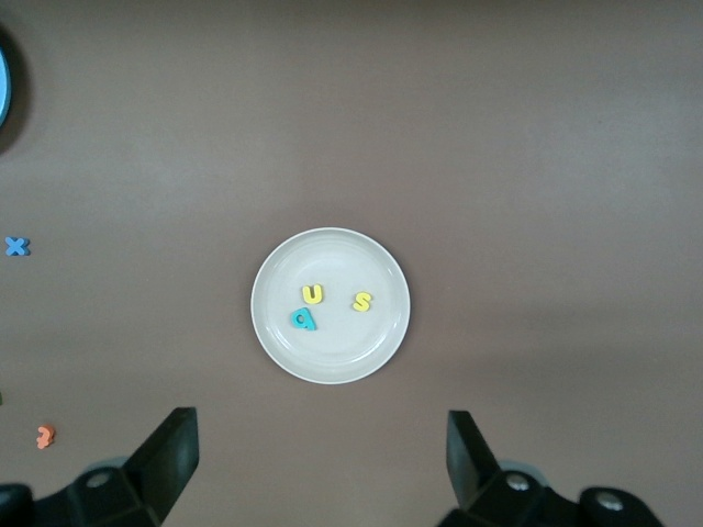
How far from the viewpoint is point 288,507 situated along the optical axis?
0.584m

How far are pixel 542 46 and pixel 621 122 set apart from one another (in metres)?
0.136

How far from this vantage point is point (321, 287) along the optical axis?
1.797 feet

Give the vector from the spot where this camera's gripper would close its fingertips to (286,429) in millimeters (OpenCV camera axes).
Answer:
(-81, 163, 410)

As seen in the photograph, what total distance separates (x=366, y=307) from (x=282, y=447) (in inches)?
8.91

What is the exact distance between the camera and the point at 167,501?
0.411 feet

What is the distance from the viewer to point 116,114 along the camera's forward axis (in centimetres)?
53.9

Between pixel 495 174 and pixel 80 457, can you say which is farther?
pixel 80 457

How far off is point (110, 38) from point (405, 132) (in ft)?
1.282

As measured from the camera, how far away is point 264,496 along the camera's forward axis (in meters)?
0.584

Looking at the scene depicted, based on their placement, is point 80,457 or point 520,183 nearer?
point 520,183

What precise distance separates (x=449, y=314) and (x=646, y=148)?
0.321 m

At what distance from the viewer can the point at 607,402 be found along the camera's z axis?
0.557 m

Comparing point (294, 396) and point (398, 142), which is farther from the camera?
point (294, 396)

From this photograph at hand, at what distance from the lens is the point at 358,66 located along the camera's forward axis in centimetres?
52.6

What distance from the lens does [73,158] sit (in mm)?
547

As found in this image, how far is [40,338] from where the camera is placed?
571 millimetres

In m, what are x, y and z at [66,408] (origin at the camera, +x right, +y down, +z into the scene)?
(-0.397, 0.198, 0.580)

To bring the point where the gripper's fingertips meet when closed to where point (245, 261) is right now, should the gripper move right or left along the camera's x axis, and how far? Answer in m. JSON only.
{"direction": "left", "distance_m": 0.131}

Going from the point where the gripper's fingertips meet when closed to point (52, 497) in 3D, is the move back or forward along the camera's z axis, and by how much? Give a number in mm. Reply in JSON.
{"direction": "back", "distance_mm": 57}

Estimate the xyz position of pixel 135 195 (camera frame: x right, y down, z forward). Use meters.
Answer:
(-0.284, -0.090, 0.549)

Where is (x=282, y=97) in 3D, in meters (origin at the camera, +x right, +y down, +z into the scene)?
(-0.090, -0.211, 0.532)

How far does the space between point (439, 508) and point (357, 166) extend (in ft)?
1.556

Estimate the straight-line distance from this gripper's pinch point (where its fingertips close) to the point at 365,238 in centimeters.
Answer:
37.4

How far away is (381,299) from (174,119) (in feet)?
1.149
